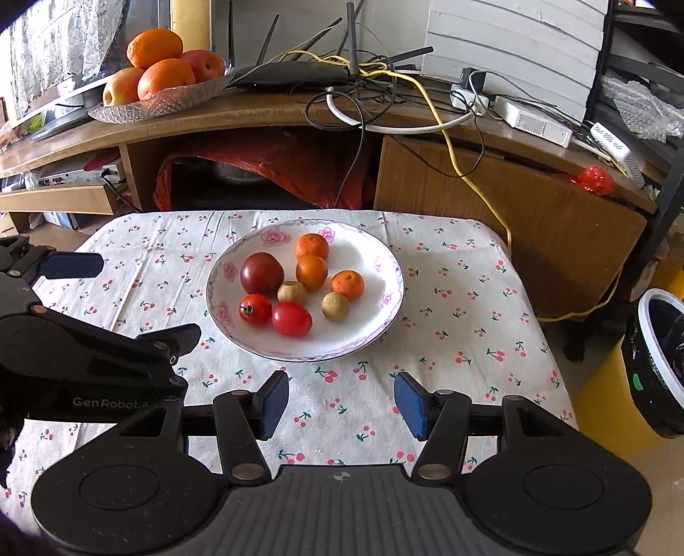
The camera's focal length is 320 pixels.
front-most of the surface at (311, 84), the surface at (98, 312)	the surface at (98, 312)
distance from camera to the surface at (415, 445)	21 centimetres
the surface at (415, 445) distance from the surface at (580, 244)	38 centimetres
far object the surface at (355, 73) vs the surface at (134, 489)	the surface at (355, 73)
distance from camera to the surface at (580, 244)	37 centimetres
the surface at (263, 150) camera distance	43 centimetres
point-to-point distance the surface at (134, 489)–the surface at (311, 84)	47 centimetres
